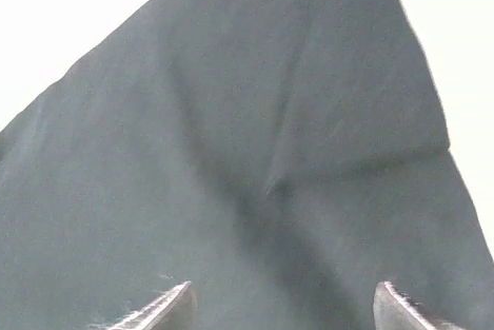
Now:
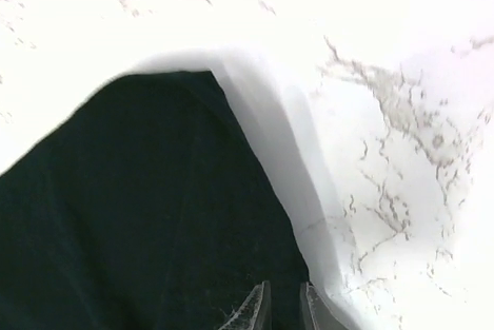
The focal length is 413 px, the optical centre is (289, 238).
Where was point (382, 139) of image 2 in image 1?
out of view
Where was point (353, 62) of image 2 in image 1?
out of view
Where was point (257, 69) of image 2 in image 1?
out of view
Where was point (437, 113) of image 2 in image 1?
out of view
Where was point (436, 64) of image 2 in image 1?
out of view
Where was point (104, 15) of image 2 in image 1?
out of view
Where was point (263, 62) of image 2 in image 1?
out of view
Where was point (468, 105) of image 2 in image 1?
out of view
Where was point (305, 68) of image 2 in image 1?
out of view
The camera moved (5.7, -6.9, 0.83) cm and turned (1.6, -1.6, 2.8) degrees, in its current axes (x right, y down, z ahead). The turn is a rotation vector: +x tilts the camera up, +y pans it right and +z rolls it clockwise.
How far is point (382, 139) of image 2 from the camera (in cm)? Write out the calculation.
Match in image 1: out of view, so can't triangulate
Depth ~ 16.2 cm
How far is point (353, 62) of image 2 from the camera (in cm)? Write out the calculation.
Match in image 1: out of view, so can't triangulate
Depth ~ 15.9 cm
